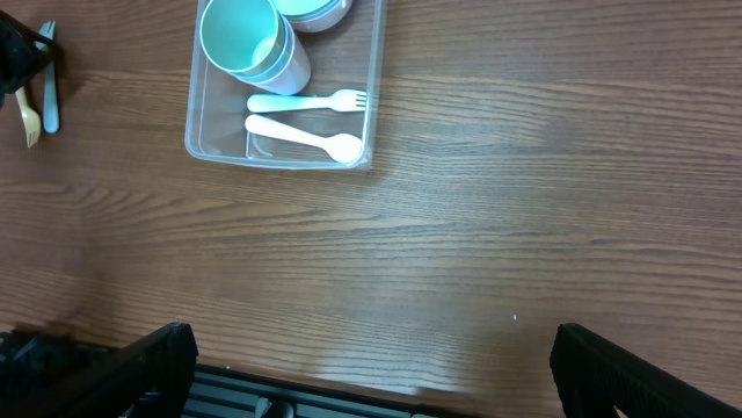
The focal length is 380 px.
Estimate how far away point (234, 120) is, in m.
0.44
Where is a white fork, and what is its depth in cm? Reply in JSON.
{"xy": [346, 100], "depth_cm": 42.5}
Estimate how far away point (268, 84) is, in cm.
38.4
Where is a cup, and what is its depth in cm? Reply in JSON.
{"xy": [251, 45], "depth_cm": 38.5}
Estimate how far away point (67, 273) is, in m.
0.51
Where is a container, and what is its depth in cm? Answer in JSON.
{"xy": [343, 50], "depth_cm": 44.6}
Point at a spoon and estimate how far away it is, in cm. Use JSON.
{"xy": [341, 145], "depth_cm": 42.7}
